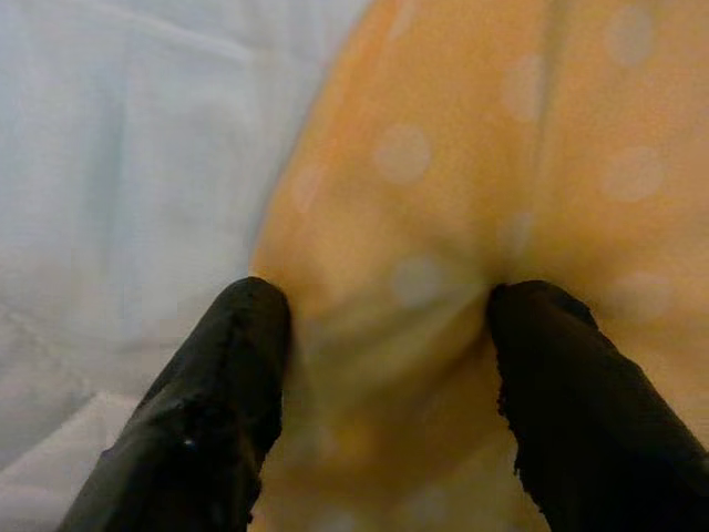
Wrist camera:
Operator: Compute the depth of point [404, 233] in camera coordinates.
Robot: Approx. 3.4 inches
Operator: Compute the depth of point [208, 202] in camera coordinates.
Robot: Approx. 3.7 inches
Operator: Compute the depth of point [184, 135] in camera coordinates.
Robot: Approx. 3.8 inches
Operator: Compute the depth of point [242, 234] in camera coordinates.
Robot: Approx. 3.8 inches
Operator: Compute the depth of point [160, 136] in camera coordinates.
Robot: Approx. 3.7 inches
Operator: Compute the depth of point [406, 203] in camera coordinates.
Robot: Approx. 3.4 inches
